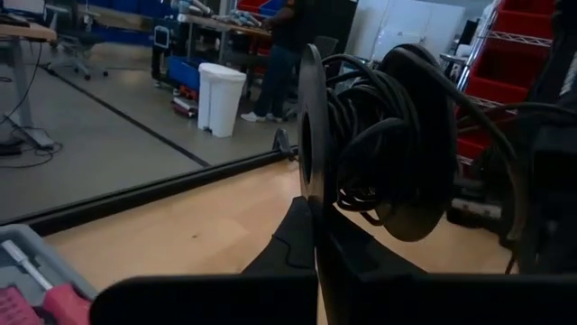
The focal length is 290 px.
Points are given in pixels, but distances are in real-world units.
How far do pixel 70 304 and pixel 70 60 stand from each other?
4612 millimetres

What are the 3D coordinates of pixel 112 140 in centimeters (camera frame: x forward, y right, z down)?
(229.8, -141.3, -19.5)

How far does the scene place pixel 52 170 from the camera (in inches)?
69.52

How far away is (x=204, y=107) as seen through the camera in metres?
2.859

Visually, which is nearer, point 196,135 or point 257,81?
point 196,135

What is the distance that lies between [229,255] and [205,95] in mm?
2683

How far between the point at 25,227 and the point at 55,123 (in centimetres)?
271.0

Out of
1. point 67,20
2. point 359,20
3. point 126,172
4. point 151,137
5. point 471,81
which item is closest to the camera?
point 471,81

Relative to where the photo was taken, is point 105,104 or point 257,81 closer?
point 105,104

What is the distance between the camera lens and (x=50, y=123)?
2336mm

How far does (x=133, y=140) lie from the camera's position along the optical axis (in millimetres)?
2383

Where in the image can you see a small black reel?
(379,135)

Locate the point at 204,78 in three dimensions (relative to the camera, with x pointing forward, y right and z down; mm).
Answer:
(2720, -805, -803)

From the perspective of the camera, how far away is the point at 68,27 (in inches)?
141.15

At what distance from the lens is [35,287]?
0.744ft

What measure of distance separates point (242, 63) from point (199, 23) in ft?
2.174

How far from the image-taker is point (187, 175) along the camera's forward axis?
439 millimetres

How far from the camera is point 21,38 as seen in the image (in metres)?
1.859
